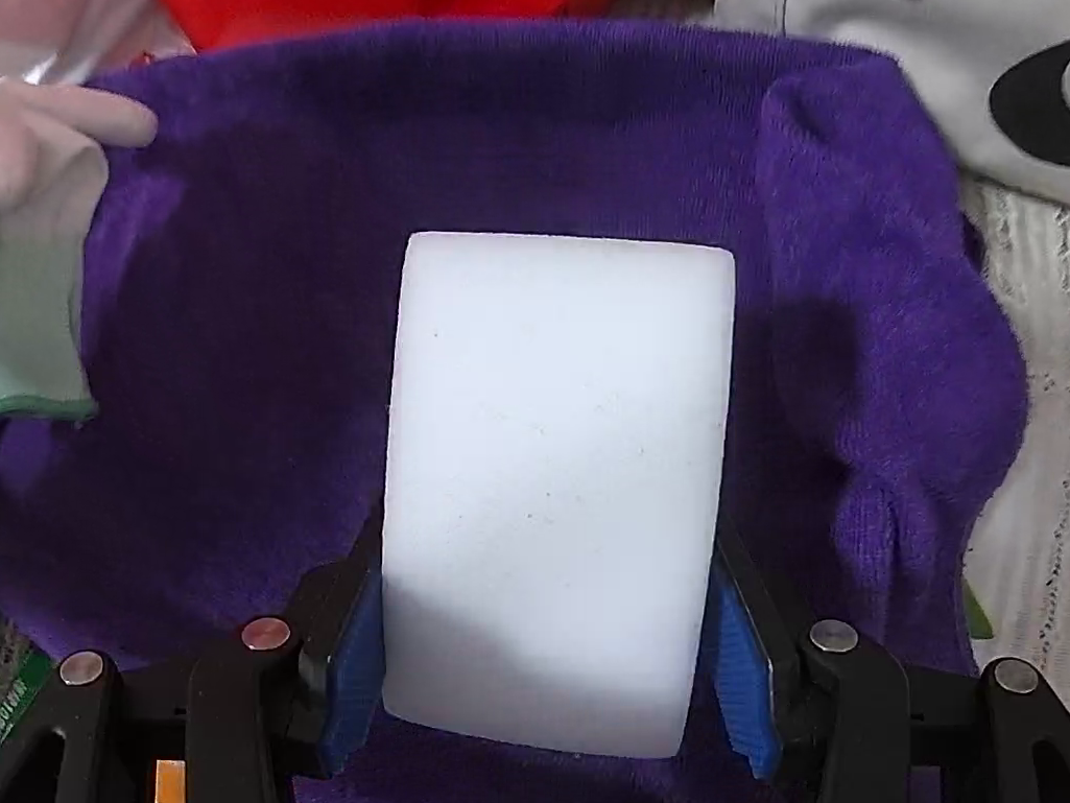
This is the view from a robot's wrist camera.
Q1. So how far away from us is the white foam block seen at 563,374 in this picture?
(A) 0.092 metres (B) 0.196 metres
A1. A

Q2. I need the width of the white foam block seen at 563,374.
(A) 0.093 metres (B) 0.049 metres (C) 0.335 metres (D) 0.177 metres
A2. B

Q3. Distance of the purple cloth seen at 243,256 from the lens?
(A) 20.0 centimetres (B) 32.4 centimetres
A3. A

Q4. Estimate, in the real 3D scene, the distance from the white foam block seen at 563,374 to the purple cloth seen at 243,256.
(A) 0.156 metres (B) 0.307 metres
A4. A

